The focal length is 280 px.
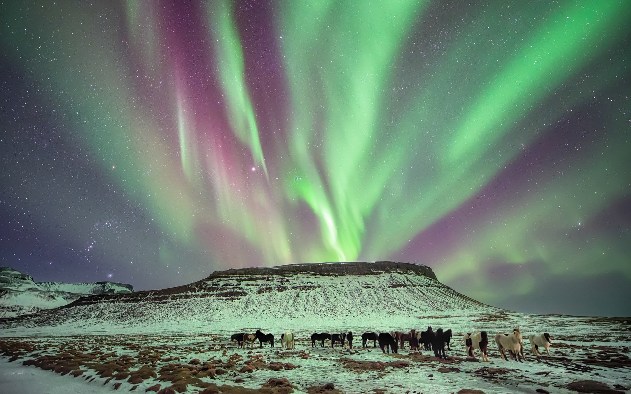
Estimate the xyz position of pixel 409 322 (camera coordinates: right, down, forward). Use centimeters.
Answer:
(2217, 2967, 6525)

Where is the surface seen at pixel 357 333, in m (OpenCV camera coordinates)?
(6.46, 21.21, 43.06)

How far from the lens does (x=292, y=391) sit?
489 inches

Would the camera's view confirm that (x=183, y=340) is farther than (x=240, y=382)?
Yes

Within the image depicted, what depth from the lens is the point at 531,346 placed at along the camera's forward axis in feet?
68.1

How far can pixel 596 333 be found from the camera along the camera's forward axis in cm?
3359

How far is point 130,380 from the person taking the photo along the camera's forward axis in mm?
14773

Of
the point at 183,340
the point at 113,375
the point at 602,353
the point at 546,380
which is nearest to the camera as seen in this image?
the point at 546,380

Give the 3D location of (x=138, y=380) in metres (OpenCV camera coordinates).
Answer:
(-9.37, 9.73, 14.67)

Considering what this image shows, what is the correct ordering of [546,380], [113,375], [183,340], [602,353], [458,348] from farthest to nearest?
[183,340] → [458,348] → [602,353] → [113,375] → [546,380]

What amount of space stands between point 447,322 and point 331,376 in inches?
2353

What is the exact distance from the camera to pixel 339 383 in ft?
44.7

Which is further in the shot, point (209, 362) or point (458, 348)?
point (458, 348)

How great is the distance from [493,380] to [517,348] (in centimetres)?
634

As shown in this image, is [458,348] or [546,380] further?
[458,348]

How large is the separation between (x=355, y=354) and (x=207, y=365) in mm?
11746

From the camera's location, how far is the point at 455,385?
41.2 feet

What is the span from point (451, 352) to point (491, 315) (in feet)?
237

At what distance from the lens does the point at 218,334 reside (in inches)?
2076

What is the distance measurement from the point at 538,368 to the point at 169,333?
66.0 meters

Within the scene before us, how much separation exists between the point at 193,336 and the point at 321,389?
45.9 metres

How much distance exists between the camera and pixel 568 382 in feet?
40.0

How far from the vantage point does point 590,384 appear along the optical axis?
1124cm
